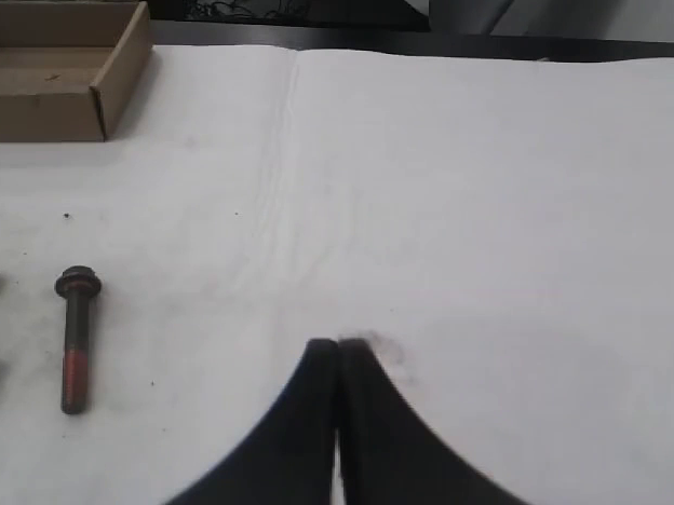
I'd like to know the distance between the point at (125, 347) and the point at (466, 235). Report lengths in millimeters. 196
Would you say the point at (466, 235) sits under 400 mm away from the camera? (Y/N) Y
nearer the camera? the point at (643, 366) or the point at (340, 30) point at (643, 366)
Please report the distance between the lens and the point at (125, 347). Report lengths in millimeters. 251
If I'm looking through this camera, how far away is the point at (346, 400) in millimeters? 95
